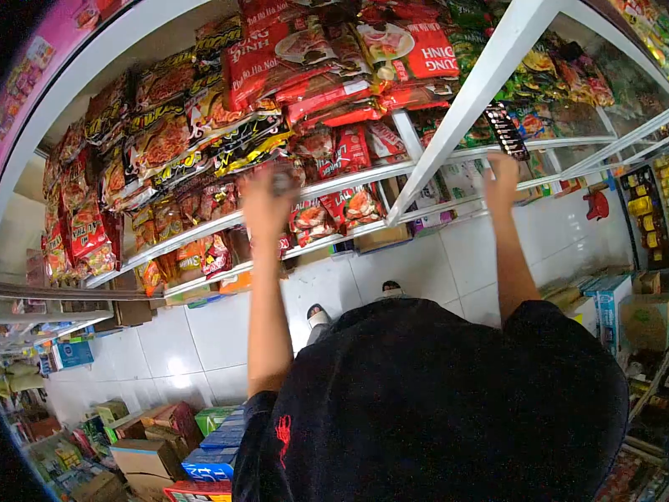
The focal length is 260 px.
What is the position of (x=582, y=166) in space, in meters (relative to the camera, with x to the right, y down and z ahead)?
(0.999, -0.358, 0.634)

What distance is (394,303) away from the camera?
391 mm

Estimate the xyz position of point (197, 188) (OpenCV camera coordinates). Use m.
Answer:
(-0.423, -0.189, 0.695)

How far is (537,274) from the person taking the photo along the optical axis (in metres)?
1.095

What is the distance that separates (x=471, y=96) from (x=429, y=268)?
1157mm

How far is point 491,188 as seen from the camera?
0.360 metres

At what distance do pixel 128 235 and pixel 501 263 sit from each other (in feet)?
3.758

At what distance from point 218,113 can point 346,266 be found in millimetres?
989

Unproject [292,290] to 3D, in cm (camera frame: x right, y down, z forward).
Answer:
(-20.4, 19.2, 122.8)

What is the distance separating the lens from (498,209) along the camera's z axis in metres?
0.358

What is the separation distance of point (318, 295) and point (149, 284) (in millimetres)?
774

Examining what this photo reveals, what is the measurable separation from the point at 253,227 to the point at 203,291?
2.221 ft

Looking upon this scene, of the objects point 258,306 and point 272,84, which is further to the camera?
point 258,306

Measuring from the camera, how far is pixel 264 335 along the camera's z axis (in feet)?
1.122

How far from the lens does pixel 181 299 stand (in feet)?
2.837

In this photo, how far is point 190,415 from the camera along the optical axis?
1025 millimetres

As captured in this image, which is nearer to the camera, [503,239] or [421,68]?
[421,68]

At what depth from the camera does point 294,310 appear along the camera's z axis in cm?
125.0

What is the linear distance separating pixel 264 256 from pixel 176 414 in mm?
1252

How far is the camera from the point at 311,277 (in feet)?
4.080
